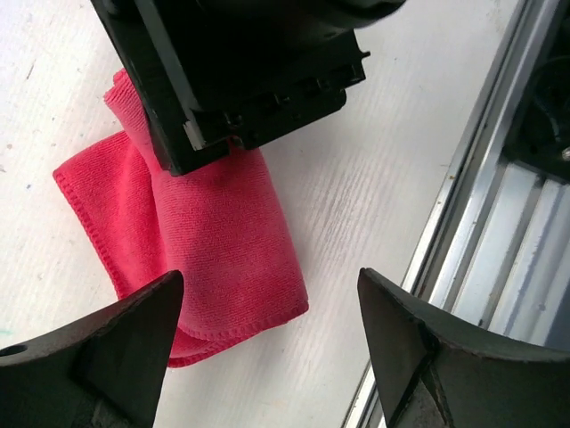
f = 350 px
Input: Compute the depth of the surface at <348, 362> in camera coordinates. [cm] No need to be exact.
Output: 23 cm
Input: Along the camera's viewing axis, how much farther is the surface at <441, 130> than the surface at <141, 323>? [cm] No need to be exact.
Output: 13 cm
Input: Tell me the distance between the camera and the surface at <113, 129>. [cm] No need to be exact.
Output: 22 cm
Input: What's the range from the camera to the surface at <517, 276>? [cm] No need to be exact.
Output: 24 cm
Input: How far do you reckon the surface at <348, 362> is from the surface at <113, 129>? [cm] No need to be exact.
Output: 22 cm
